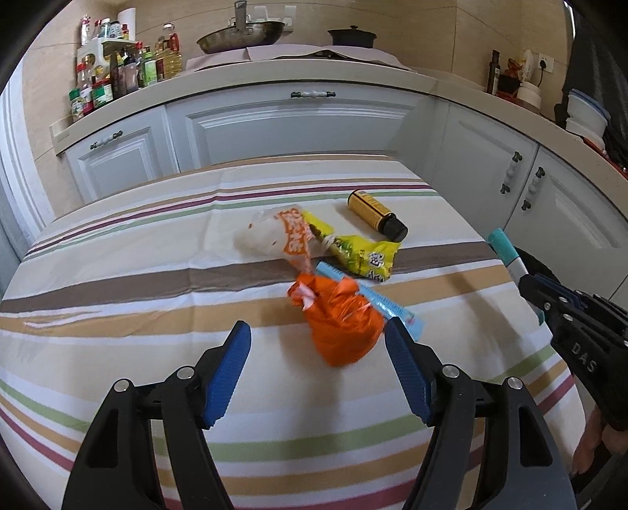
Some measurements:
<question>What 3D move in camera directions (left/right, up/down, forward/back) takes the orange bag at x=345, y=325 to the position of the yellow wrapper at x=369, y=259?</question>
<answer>Right: 0.025 metres, up: 0.035 metres and forward: 0.059 metres</answer>
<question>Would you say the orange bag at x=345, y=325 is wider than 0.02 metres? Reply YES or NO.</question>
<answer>YES</answer>
